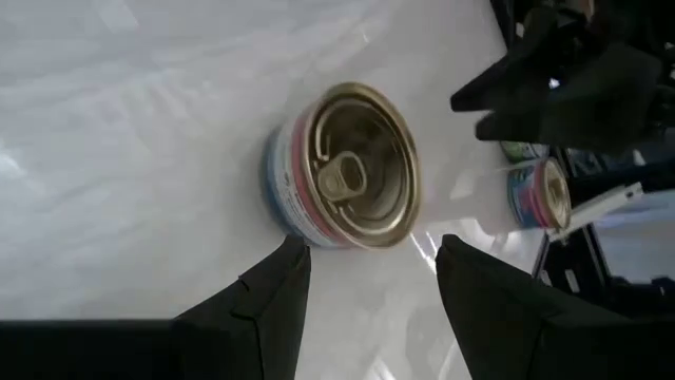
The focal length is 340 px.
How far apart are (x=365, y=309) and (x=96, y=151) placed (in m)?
0.163

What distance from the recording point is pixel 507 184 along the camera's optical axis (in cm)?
41.0

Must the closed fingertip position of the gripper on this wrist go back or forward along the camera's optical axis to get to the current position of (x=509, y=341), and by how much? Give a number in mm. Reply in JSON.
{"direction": "back", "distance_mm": 43}

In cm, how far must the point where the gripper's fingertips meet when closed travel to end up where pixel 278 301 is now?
4.5

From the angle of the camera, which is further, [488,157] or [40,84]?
[488,157]

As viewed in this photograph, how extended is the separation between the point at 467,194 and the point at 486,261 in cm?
26.7

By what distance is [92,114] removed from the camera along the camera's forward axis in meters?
0.131

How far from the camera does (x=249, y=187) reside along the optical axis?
17.2 cm

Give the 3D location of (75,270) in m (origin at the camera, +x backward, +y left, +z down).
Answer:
(-0.119, 0.094, 0.027)

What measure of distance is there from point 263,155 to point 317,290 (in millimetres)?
80

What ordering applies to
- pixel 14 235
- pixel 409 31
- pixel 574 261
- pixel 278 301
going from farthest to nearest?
pixel 574 261
pixel 409 31
pixel 14 235
pixel 278 301

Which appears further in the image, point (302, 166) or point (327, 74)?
point (327, 74)

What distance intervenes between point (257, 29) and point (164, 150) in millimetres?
92

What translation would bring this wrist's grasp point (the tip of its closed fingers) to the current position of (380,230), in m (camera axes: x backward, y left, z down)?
(-0.055, -0.009, -0.001)

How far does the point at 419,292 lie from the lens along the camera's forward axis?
0.254 metres

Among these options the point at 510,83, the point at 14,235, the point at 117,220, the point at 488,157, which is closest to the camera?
the point at 14,235

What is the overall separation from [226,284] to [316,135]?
0.259ft

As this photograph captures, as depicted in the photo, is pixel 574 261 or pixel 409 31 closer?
pixel 409 31

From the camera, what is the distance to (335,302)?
7.79 inches

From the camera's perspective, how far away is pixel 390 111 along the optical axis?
0.601 ft

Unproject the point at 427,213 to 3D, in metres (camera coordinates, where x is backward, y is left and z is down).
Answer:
(-0.279, -0.071, 0.016)

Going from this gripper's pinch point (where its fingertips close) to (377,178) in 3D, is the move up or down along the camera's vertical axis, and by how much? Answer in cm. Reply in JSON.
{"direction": "up", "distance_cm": 2.6}

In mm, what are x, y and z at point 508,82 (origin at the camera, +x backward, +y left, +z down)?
(-217, -107, -71)

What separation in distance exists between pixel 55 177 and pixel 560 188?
46.7cm

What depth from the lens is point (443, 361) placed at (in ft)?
0.852

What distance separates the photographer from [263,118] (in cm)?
18.5

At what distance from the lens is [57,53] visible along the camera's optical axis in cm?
12.6
